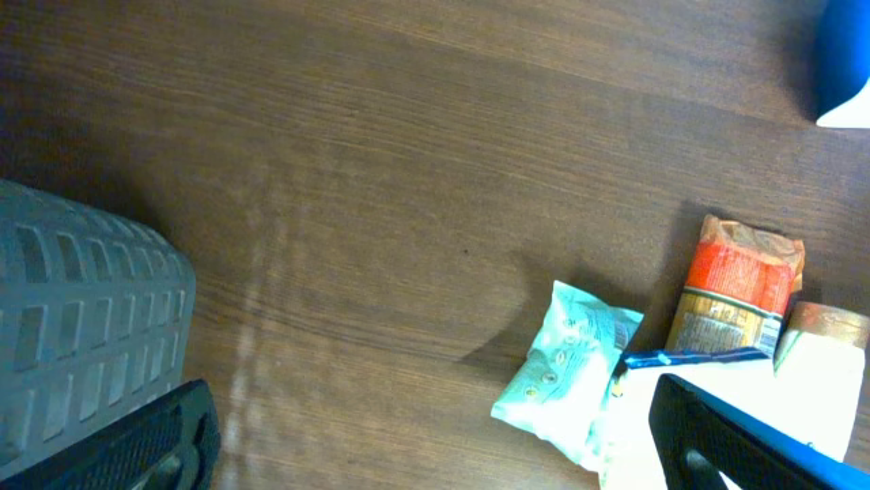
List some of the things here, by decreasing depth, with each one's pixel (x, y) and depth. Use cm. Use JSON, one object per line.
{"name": "red snack package", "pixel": [740, 283], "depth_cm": 35.1}
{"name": "blue and white object", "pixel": [558, 394], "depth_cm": 33.2}
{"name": "white plastic packet", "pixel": [742, 379], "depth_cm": 31.3}
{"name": "gray plastic basket", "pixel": [97, 306], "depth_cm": 22.5}

